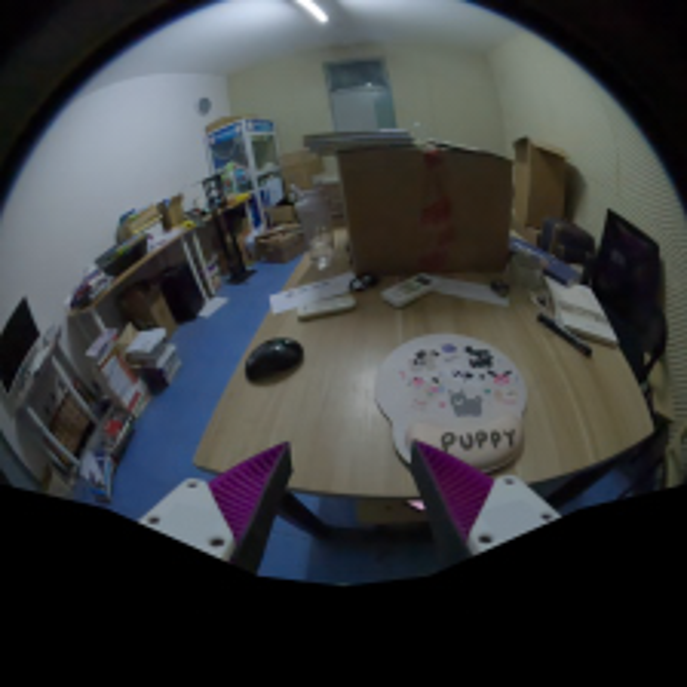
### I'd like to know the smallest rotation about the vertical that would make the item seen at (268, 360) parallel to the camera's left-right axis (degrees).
25

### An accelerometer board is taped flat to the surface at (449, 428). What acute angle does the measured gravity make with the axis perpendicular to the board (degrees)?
28

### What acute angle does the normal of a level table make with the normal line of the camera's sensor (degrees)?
50

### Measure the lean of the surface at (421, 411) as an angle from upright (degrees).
88

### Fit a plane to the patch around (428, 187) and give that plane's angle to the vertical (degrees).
1

